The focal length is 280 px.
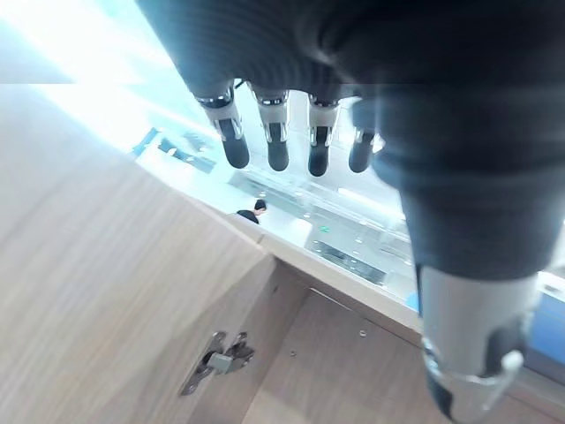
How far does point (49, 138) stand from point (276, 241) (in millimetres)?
176

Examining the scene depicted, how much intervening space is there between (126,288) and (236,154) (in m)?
0.102

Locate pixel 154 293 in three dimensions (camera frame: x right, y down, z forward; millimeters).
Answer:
(-74, 36, 152)

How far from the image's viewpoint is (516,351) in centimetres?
7.8

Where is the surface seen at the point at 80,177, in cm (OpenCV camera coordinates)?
(-9.0, -2.2, 12.0)

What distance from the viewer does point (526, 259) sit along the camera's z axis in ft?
0.204

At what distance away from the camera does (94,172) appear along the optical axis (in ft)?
0.409

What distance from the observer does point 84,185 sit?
12.1 cm

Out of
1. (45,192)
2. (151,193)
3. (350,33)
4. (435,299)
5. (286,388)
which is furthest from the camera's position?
(286,388)

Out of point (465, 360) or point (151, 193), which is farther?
point (151, 193)

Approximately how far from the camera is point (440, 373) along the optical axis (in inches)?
3.54

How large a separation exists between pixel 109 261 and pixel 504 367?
0.159m

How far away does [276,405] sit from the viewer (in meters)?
0.443

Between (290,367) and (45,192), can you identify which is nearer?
(45,192)

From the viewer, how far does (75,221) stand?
120 mm

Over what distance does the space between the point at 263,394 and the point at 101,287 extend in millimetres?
403

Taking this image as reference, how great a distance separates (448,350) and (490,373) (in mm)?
14

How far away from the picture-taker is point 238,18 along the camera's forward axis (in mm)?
65

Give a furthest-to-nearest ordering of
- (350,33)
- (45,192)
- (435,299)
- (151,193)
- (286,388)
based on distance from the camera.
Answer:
(286,388), (151,193), (45,192), (435,299), (350,33)

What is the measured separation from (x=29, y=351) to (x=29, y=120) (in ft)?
0.299

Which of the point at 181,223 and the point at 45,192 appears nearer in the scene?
the point at 45,192

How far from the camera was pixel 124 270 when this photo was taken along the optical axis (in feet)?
0.453

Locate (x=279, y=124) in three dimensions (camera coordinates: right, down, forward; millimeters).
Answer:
(-6, -69, 183)
